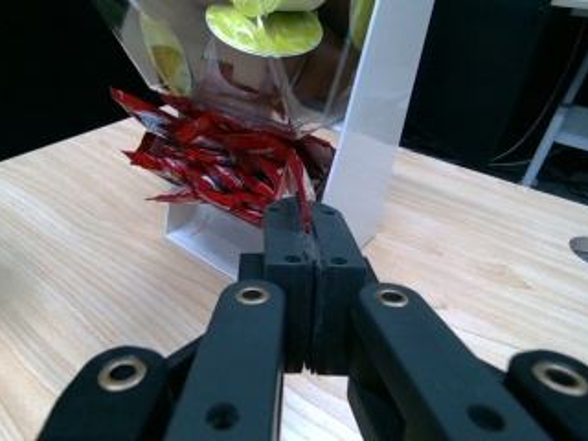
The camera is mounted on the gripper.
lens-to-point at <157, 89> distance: 25 cm
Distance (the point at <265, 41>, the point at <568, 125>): 178 cm
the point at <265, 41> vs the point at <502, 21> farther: the point at <502, 21>
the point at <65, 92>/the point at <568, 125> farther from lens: the point at <568, 125>
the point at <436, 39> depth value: 162 cm
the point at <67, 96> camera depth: 103 cm
